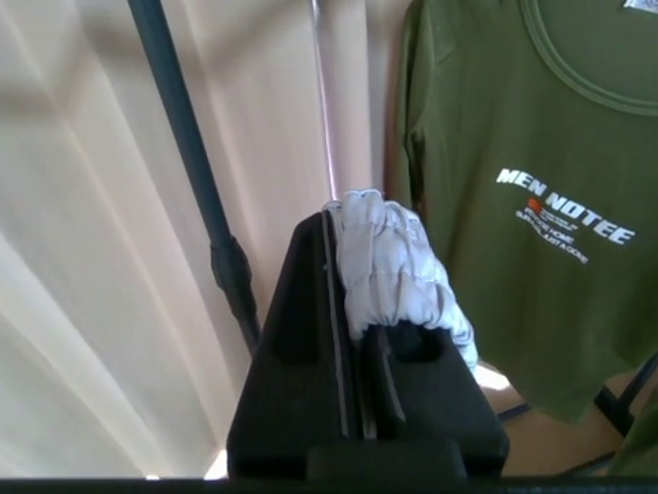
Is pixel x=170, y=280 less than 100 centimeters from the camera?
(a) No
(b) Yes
(b) Yes
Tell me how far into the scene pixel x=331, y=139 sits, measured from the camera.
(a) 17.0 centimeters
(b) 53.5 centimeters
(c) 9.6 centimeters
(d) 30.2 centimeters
(b) 53.5 centimeters
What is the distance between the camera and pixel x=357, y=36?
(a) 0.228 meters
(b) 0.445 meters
(b) 0.445 meters
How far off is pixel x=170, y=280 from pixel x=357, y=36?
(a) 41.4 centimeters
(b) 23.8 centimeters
(a) 41.4 centimeters
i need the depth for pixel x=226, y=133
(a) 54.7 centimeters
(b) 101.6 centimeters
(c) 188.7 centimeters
(a) 54.7 centimeters
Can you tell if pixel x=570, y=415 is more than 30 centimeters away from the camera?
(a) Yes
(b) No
(a) Yes
